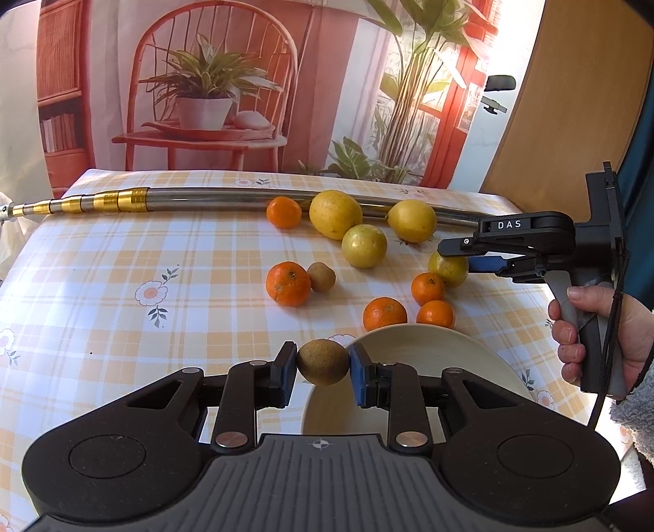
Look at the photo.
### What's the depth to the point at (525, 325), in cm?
about 30.5 centimeters

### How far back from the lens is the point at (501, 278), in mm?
about 366 millimeters

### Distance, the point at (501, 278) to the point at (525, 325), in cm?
about 8.2 centimeters

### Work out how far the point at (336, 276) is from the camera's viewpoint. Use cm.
about 30.8 centimeters

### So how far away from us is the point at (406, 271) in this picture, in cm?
about 33.5 centimeters

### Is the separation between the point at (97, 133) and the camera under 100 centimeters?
yes

